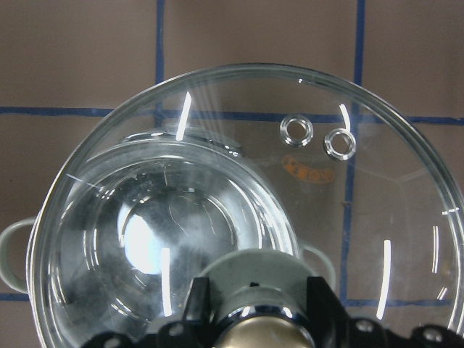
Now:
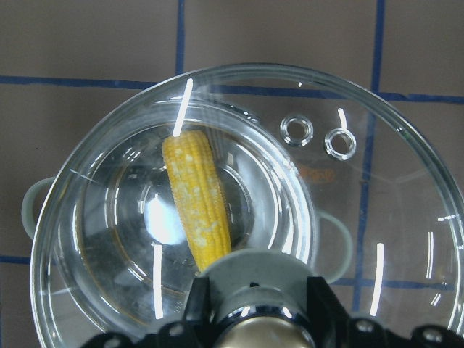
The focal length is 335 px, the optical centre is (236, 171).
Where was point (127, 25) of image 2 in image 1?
[103, 52]
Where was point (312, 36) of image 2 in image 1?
[291, 61]
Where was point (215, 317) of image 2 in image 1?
on the gripper
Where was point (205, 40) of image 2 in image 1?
[183, 66]
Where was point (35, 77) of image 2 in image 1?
[7, 107]
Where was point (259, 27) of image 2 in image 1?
[238, 52]
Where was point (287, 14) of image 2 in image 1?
[266, 38]
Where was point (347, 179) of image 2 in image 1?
[330, 201]
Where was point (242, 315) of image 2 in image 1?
moved
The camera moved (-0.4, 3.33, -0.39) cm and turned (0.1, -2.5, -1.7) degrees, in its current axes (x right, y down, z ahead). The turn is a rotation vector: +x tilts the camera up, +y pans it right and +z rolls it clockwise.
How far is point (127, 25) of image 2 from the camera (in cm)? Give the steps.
Same point in image 1: (103, 52)
Lens distortion: small
Without the rotation = (103, 52) rotated by (-0.1, 2.5, 1.7) degrees = (123, 51)
Disparity in y = 51 - 25 = 26 px
Pixels from centre = 51 - 171 = -120 px
Depth = (focal length · move down - pixels from centre · move ahead) / disparity = (335 · 3.33 - (-120) · (-0.39)) / 26 = (1115.55 - 46.8) / 26 = 1068.75 / 26 = 41.1 cm
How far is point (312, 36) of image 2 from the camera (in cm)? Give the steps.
Same point in image 1: (291, 61)
Lens distortion: small
Without the rotation = (291, 61) rotated by (-0.1, 2.5, 1.7) degrees = (309, 63)
Disparity in y = 63 - 36 = 27 px
Pixels from centre = 63 - 171 = -108 px
Depth = (focal length · move down - pixels from centre · move ahead) / disparity = (335 · 3.33 - (-108) · (-0.39)) / 27 = (1115.55 - 42.12) / 27 = 1073.43 / 27 = 39.8 cm
